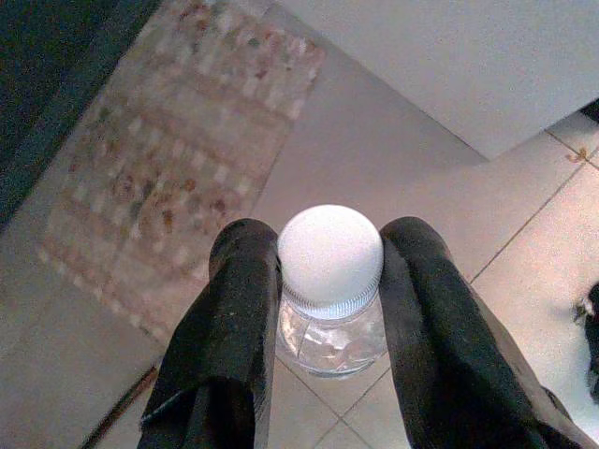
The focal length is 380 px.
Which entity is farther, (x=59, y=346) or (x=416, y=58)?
(x=59, y=346)

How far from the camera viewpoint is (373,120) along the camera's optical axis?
25.09 inches

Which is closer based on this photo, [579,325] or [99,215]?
[579,325]

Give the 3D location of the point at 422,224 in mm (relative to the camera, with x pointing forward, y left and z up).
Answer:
(93, -28, 0)

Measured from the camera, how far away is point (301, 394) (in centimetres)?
68.5

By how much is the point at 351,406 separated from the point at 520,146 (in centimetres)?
51.7

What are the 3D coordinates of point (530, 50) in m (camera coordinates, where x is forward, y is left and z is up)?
(0.305, -0.180, 0.140)

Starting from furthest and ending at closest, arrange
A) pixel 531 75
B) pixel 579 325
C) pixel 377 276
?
pixel 579 325, pixel 531 75, pixel 377 276

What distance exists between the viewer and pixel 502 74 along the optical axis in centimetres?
36.2

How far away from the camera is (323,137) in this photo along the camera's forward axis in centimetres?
65.7

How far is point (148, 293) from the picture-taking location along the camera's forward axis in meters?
0.75

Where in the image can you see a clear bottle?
[329, 333]

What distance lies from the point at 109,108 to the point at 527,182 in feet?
2.51

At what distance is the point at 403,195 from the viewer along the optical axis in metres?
0.63

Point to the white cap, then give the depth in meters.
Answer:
(329, 253), 0.092 meters

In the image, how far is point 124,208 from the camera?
0.75 meters

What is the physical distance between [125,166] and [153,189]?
0.07 m

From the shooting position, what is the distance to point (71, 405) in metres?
0.82

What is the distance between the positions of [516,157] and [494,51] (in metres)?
0.30
